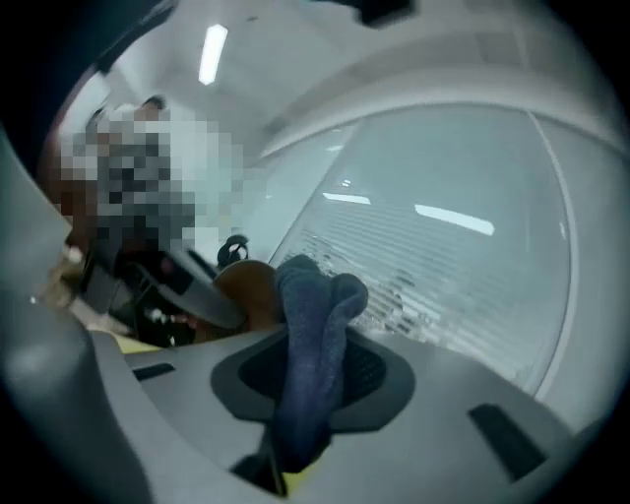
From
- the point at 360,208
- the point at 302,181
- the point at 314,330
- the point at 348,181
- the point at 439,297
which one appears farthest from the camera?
the point at 302,181

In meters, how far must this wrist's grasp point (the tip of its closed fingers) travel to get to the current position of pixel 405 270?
0.376

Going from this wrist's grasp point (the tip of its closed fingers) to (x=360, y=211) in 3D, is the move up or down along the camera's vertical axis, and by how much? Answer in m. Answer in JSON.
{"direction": "up", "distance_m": 0.203}

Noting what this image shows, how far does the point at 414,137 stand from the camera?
0.527 metres

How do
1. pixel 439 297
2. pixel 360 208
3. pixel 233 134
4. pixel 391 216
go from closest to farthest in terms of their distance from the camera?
1. pixel 439 297
2. pixel 391 216
3. pixel 360 208
4. pixel 233 134

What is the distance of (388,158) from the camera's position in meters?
0.579

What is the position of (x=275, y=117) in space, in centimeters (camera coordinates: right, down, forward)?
(-80.5, -263.8, 235.0)

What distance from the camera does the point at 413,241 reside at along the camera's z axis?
1.292 feet

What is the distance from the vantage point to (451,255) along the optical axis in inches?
12.34

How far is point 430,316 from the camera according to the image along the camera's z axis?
0.959 feet

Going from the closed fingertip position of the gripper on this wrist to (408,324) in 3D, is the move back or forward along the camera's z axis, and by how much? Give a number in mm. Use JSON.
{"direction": "forward", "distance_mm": 211}

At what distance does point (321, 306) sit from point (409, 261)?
1.291 feet

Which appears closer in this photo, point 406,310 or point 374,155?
point 406,310

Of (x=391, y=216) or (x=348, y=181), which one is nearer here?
(x=391, y=216)

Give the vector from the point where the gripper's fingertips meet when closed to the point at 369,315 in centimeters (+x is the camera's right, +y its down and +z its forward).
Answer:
(16.0, 13.4, 28.0)

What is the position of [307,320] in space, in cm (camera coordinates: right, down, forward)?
(-0.5, 4.1, 8.1)

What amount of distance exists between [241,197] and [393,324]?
2070 mm

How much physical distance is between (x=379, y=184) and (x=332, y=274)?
409 mm

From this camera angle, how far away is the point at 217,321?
3.96 inches

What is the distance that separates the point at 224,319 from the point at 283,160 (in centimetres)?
163.5

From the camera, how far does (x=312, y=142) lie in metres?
1.187

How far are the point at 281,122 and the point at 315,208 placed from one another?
3.040 m

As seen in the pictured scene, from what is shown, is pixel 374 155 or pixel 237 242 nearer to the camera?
pixel 374 155

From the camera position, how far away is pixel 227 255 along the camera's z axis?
72.7 cm

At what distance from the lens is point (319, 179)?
83.1 cm

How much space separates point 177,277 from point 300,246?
60.3 cm

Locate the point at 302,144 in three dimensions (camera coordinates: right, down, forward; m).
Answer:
(-0.128, -1.056, 1.311)
